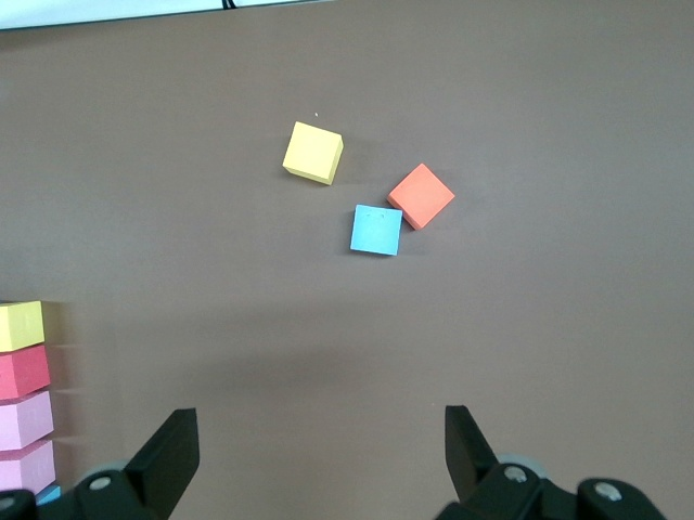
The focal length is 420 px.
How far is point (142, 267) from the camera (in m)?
0.62
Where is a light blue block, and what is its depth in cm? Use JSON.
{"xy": [376, 224], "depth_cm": 54.6}
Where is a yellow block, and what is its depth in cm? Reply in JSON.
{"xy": [20, 319], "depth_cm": 58.7}
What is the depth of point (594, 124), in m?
0.59
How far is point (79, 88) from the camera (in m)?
0.62
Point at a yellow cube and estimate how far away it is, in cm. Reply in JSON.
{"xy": [315, 151], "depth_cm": 54.5}
